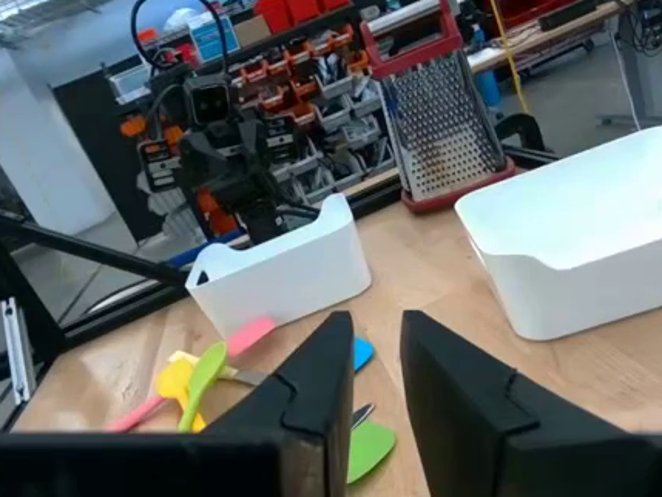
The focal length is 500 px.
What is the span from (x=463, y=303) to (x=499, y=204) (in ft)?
0.310

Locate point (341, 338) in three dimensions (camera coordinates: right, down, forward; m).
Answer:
(0.002, 0.016, 0.087)

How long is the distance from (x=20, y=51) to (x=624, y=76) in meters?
4.548

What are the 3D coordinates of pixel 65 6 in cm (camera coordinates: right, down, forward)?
(-217.2, -197.6, 400.8)

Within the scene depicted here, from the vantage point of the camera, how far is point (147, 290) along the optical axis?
78.8cm

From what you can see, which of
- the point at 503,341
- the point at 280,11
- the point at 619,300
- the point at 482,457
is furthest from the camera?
the point at 280,11

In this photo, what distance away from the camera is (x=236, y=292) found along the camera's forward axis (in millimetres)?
538

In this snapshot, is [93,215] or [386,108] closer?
[386,108]

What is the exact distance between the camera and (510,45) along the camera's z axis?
235.9 centimetres

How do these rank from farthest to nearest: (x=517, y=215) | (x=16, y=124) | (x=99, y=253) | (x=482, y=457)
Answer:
(x=16, y=124) > (x=99, y=253) > (x=517, y=215) > (x=482, y=457)

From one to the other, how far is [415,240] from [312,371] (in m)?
0.556

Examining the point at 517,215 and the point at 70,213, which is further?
the point at 70,213

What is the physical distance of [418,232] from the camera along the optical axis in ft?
2.088

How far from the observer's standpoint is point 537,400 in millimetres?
65

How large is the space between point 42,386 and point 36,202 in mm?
4507

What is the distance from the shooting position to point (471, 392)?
0.223 ft

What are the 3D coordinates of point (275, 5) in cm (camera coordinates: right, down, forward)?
(-24.4, -106.5, 216.8)

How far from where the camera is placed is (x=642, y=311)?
1.140 ft

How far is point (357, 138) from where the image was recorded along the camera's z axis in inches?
95.44

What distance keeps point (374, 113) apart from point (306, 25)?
50.5cm

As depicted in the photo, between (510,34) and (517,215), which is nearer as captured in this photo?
(517,215)

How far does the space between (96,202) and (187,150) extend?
4.493 m

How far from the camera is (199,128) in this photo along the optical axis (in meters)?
0.577
